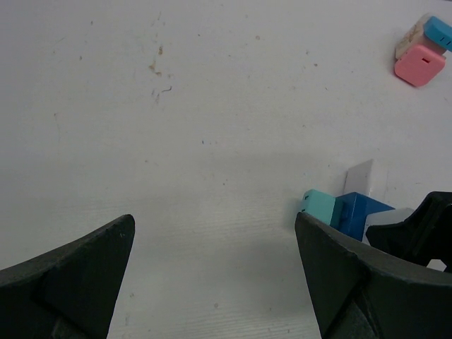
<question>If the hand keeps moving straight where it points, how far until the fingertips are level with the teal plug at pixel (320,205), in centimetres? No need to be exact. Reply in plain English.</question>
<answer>Looking down the gripper's axis, the fingertips are behind the teal plug at pixel (320,205) by 11 cm.</answer>
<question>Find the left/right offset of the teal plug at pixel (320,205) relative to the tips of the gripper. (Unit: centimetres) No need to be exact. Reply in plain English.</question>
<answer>The left-right offset of the teal plug at pixel (320,205) with respect to the end effector is 12 cm right.</answer>
